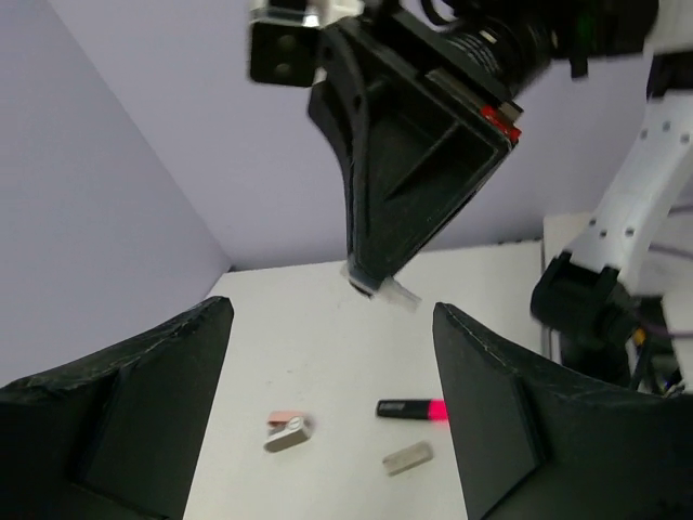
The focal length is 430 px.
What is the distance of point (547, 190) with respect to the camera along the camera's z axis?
0.67 m

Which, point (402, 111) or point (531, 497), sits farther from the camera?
point (402, 111)

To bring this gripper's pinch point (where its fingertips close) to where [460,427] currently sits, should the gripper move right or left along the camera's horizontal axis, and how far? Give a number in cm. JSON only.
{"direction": "right", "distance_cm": 3.7}

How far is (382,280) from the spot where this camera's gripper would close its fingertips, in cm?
2.6

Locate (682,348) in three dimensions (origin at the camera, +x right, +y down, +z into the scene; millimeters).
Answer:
(374, 94, 468)

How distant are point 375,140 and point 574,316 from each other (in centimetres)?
31.8

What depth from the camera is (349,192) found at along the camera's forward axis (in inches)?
7.43

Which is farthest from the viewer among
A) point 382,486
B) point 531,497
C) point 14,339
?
point 14,339

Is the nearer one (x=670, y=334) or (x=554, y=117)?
(x=670, y=334)

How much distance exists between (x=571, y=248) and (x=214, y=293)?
0.75m

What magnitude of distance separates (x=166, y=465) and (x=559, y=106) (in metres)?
0.65

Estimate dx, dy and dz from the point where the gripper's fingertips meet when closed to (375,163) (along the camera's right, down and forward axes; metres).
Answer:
(0.018, -0.060, 0.034)

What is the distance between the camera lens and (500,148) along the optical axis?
0.18 metres

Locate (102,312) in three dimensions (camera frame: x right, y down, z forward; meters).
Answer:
(-0.436, 0.087, 0.753)

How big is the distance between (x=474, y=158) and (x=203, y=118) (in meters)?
0.72

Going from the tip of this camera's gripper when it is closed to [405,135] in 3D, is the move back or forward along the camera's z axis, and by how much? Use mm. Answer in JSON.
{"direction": "forward", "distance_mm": 44}

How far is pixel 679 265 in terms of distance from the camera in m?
0.54

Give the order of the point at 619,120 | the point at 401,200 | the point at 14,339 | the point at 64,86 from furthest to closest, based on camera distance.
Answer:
the point at 64,86 > the point at 14,339 > the point at 619,120 > the point at 401,200

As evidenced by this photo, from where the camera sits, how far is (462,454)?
11.1cm

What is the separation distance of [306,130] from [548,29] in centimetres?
53.3

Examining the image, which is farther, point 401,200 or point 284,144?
point 284,144

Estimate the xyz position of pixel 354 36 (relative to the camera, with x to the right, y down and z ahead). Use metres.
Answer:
(0.004, -0.104, 0.193)

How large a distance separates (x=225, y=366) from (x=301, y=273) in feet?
0.80

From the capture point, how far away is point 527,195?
2.264 feet

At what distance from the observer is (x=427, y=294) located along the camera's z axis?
693mm

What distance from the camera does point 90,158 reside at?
2.487ft

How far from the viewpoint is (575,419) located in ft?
0.19
